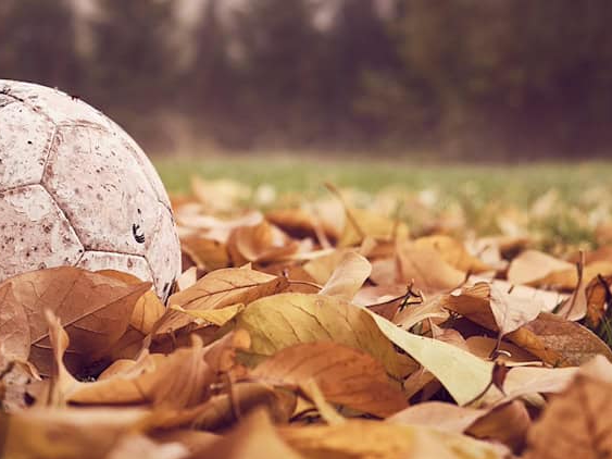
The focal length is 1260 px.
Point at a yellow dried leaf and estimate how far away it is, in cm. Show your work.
Position in the image: (317, 325)
Endpoints: (241, 312), (415, 364)
Size in pixels = sqrt((415 - 241)**2 + (364 - 312)**2) = 182 px
Real size ~ 10.0 cm
Depth = focal length * real size / size in pixels = 1260 * 10.0 / 182 = 69.2 cm
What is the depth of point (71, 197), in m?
0.768
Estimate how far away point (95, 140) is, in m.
0.801
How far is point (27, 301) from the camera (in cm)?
71.2
